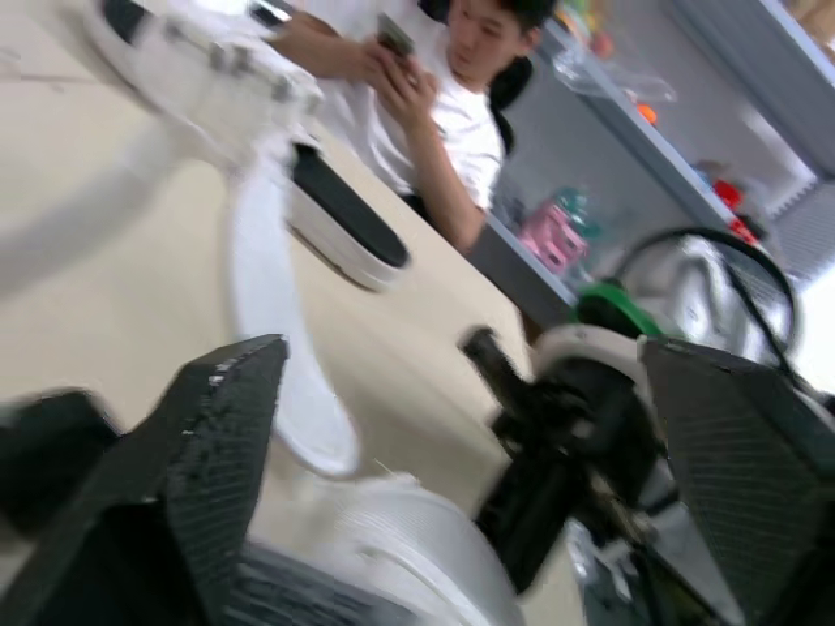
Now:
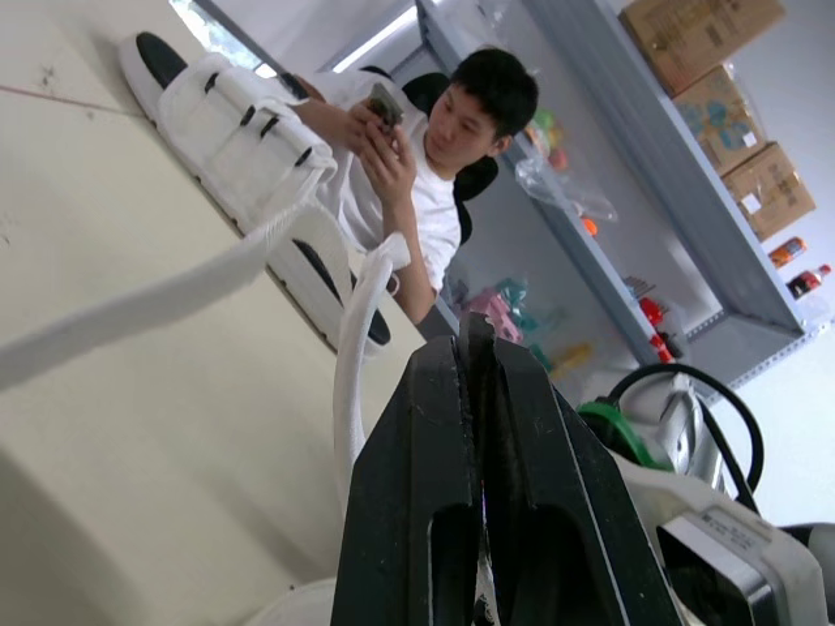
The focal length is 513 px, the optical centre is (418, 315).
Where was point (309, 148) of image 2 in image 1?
[282, 76]
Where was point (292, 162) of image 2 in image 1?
[269, 95]
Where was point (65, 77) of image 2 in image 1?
[30, 56]
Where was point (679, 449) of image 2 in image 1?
[693, 318]
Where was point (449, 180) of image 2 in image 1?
[480, 92]
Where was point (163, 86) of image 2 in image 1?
[135, 47]
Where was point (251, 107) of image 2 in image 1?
[215, 46]
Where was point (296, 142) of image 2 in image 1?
[267, 73]
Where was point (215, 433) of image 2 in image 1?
hidden
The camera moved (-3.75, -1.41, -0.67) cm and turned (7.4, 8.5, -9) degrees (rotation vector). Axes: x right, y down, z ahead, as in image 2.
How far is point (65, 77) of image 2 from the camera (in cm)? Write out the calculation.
Match in image 1: (30, 56)
Lens distortion: small
With the camera's turn undone = (30, 56) rotated by (-7.4, -8.5, 9) degrees = (-27, 43)
Disparity in x = -27 − 65 = -92 px
Pixels from centre = -27 − 418 = -445 px
Depth = (focal length × move right − pixels from centre × move ahead) ÷ disparity = (513 × (-3.75) − (-445) × (-0.67)) ÷ (-92) = (-1923.75 − 298.15) ÷ (-92) = -2221.9 ÷ (-92) = 24.2 cm
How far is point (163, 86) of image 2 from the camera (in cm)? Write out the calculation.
Match in image 1: (135, 47)
Lens distortion: small
With the camera's turn undone = (135, 47) rotated by (-7.4, -8.5, 9) degrees = (93, 60)
Disparity in x = 93 − 163 = -70 px
Pixels from centre = 93 − 418 = -325 px
Depth = (focal length × move right − pixels from centre × move ahead) ÷ disparity = (513 × (-3.75) − (-325) × (-0.67)) ÷ (-70) = (-1923.75 − 217.75) ÷ (-70) = -2141.5 ÷ (-70) = 30.6 cm
